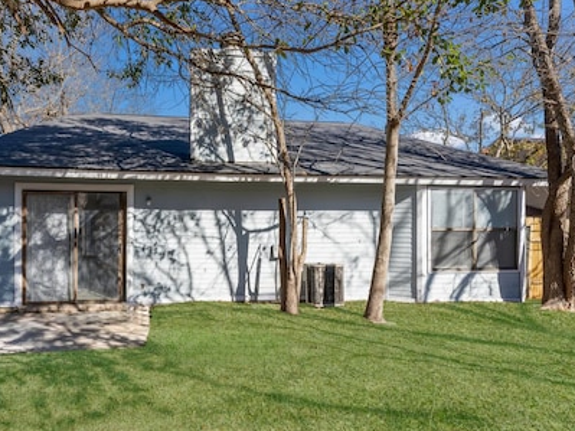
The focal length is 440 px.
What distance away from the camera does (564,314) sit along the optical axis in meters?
7.75

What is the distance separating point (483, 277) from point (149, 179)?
6627 mm

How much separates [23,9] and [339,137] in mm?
7200

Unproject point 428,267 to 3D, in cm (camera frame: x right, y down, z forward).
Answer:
(264, 102, 880)

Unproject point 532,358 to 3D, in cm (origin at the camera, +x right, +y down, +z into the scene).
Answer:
(264, 159, 515)

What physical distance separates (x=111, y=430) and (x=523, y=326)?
614cm

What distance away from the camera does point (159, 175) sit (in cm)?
727

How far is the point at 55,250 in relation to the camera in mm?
7064

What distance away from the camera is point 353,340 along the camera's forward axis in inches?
221

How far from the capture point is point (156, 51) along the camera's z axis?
4741 mm

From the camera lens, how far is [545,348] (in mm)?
5617

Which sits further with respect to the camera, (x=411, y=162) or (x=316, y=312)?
(x=411, y=162)

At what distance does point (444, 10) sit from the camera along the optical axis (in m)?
5.28

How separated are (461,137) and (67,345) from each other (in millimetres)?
19928

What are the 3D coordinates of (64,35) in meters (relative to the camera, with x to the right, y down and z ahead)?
(-2.42, -1.94, 4.53)

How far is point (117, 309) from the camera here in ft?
23.5

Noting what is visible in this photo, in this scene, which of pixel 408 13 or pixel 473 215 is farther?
pixel 473 215

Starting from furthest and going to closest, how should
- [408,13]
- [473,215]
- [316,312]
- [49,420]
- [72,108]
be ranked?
[72,108] → [473,215] → [316,312] → [408,13] → [49,420]

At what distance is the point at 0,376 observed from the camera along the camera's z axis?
12.1 feet

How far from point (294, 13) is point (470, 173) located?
5342 millimetres

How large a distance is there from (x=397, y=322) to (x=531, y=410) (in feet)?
10.7

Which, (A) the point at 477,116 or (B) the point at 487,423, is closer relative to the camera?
(B) the point at 487,423

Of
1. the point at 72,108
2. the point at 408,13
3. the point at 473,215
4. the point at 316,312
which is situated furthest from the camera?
the point at 72,108
